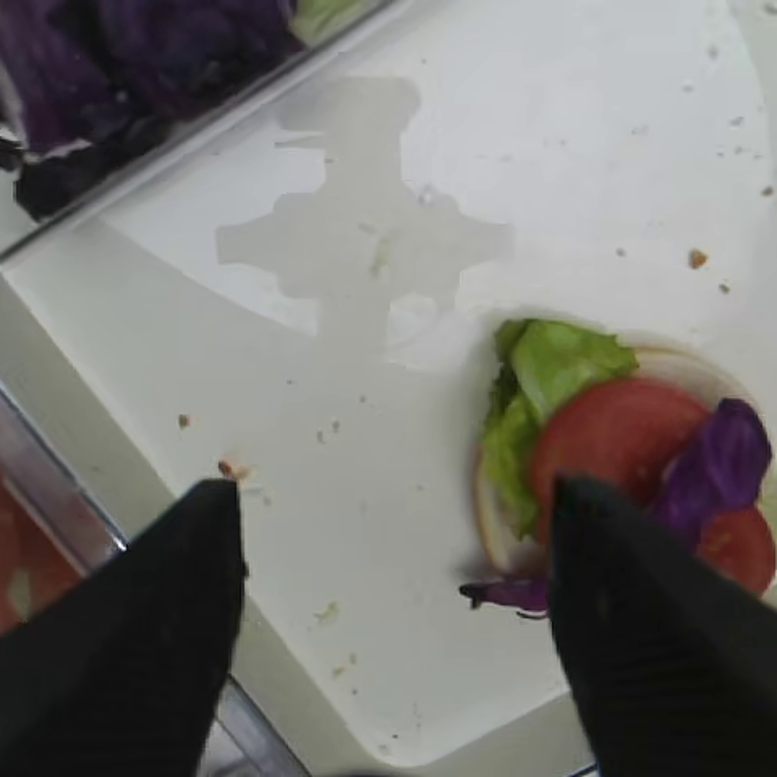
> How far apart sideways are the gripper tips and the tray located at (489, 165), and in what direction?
Right 0.028 m
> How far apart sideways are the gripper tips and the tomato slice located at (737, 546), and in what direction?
Right 0.101 m
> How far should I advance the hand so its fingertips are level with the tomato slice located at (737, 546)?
0.093 m
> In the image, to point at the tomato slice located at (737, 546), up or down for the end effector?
Down
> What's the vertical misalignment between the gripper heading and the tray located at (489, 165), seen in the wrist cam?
Up 0.037 m
